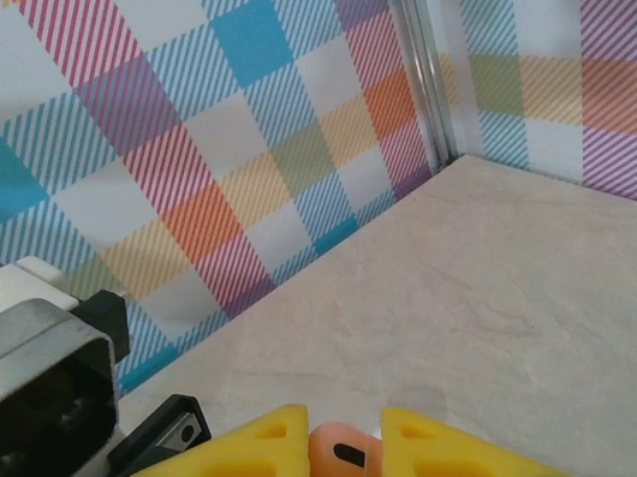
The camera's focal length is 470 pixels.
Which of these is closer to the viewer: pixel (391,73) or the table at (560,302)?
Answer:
Pretty sure it's the table at (560,302).
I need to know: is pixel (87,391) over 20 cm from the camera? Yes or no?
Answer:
No.
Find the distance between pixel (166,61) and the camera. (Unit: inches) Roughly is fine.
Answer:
It's about 22 in away.
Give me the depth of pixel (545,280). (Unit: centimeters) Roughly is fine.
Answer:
It's 51 cm away.
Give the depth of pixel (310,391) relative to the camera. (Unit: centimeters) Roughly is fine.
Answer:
About 51 cm.
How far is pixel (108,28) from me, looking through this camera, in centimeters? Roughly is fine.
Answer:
Maybe 52 cm.
